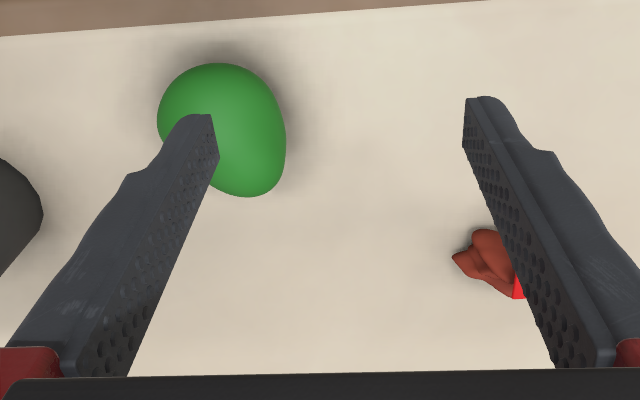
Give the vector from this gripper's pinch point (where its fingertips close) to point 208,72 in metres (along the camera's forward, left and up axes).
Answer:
(0.111, 0.067, 0.046)

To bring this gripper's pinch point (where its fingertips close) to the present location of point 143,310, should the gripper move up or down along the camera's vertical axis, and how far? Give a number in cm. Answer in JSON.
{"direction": "down", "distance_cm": 4.7}

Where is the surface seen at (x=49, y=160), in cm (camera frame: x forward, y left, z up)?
(36.5, 19.5, 2.8)

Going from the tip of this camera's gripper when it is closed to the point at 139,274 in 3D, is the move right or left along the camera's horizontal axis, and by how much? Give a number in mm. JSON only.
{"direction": "left", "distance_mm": 44}

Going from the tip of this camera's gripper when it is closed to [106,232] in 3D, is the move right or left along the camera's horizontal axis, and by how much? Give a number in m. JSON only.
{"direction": "left", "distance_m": 0.052}

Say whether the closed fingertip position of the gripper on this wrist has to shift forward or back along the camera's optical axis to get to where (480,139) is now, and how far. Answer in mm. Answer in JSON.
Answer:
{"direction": "back", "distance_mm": 25}

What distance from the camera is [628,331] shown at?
0.252 feet

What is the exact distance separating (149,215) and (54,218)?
324 mm

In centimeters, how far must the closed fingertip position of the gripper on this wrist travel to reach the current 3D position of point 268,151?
13.0

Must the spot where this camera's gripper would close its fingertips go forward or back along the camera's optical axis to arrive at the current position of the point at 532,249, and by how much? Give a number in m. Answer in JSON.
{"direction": "back", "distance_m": 0.064}

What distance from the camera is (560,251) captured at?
9.5cm

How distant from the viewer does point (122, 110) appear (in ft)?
1.118

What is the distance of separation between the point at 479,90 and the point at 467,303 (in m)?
0.188

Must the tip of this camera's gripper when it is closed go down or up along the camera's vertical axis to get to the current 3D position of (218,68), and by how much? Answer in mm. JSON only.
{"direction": "up", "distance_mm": 49}

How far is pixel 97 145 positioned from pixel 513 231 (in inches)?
12.54

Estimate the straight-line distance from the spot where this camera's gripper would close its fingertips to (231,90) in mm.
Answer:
126

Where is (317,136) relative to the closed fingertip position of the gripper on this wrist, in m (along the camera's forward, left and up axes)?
(0.179, 0.007, 0.020)

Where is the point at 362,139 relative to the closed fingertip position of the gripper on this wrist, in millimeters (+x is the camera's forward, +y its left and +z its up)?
(178, -23, 18)

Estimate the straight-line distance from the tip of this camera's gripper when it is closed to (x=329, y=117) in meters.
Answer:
0.173

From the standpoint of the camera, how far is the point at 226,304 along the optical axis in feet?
1.436
